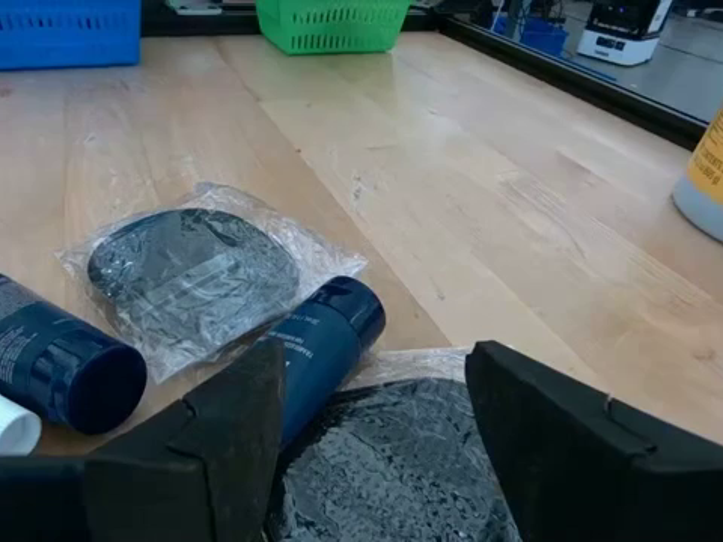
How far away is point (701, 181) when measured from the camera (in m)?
0.297

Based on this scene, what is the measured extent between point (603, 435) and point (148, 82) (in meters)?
0.426

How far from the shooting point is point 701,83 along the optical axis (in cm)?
366.9

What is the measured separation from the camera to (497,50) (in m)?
0.565

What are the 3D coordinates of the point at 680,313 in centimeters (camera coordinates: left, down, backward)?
(-14.4, 2.0, -23.3)

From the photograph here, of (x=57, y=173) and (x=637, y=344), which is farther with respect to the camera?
(x=57, y=173)

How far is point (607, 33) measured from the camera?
3.730 m

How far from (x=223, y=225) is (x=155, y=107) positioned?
0.188 metres

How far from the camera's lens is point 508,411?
3.51 inches

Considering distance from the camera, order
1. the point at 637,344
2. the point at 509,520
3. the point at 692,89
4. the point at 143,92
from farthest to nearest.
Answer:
the point at 692,89, the point at 143,92, the point at 637,344, the point at 509,520

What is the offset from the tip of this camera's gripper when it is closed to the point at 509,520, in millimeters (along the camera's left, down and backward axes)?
(-38, 51, -33)

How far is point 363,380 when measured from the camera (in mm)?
177

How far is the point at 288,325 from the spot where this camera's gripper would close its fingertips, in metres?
0.061

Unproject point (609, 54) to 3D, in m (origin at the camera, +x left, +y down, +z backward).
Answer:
(-1.832, -1.604, -3.786)

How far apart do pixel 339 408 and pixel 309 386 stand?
0.69 inches

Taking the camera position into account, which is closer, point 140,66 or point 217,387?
point 217,387

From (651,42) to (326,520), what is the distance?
4.590 meters

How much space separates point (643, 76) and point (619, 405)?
4.374 meters

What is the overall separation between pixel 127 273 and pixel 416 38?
525 millimetres

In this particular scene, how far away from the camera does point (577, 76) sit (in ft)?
1.584

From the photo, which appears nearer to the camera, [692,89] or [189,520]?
[189,520]

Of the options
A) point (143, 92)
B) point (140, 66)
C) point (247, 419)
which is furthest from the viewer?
point (140, 66)

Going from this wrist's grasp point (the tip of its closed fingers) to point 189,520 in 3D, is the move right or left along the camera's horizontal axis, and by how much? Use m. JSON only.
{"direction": "left", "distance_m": 0.023}

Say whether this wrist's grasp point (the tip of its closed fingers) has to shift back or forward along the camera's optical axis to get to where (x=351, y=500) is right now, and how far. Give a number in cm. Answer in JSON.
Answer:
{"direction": "forward", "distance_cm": 3.2}

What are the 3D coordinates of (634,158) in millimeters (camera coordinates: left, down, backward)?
(-199, -82, -374)

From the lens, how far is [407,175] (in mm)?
311

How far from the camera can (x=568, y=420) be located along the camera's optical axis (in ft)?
0.235
